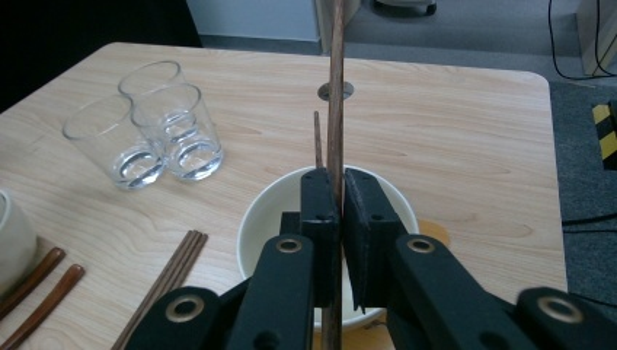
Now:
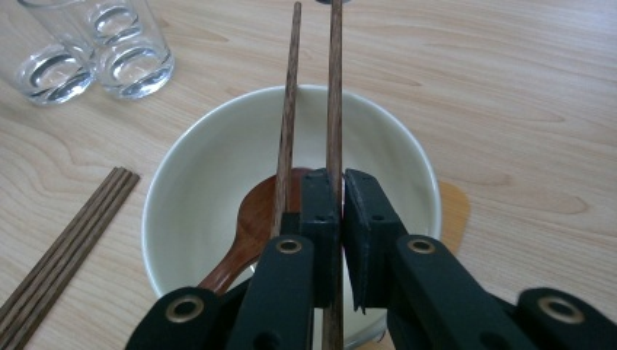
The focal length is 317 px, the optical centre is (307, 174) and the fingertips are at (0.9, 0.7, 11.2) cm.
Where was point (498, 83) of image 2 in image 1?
[460, 149]
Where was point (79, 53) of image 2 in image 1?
[157, 147]
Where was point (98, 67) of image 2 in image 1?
[169, 159]
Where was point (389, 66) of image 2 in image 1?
[381, 143]
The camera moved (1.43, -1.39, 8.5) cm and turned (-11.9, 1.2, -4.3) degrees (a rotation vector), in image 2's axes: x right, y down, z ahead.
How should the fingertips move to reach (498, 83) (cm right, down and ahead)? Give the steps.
Match in image 1: (460, 149)
Lens distortion: small
Without the rotation = (460, 149) rotated by (11.9, -1.2, 4.3) degrees = (461, 93)
Parallax in x = 461 - 498 = -37 px
Pixels from centre = 461 - 307 = 154 px
Depth = (focal length * move right - pixels from centre * move ahead) / parallax = (317 * 1.43 - 154 * 8.5) / (-37) = (453.31 - 1309) / (-37) = -855.69 / (-37) = 23.1 cm
Right of the camera = (x - centre x) * depth / focal length = (498 - 307) * 23.1 / 317 = 13.9 cm
Down from the camera = (y - centre y) * depth / focal length = (83 - 174) * 23.1 / 317 = -6.6 cm
From the fingertips = (right, down, depth) - fingertips = (13.9, -6.6, 23.1) - (0.9, 0.7, 11.2) = (13.0, -7.3, 11.9) cm
Would closing now pinch that exact spot? no
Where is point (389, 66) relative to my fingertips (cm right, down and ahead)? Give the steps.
Match in image 1: (381, 143)
Lens distortion: small
Without the rotation = (381, 143) rotated by (11.9, -1.2, 4.3) degrees = (382, 80)
Parallax in y = 80 - 66 = 14 px
Pixels from centre = 80 - 174 = -94 px
Depth = (focal length * move down - pixels from centre * move ahead) / parallax = (317 * (-1.39) - (-94) * 8.5) / 14 = (-440.63 - (-799)) / 14 = 358.37 / 14 = 25.6 cm
Right of the camera = (x - centre x) * depth / focal length = (389 - 307) * 25.6 / 317 = 6.6 cm
Down from the camera = (y - centre y) * depth / focal length = (66 - 174) * 25.6 / 317 = -8.7 cm
From the fingertips = (right, down, depth) - fingertips = (6.6, -8.7, 25.6) - (0.9, 0.7, 11.2) = (5.7, -9.4, 14.4) cm
Would closing now pinch that exact spot? no
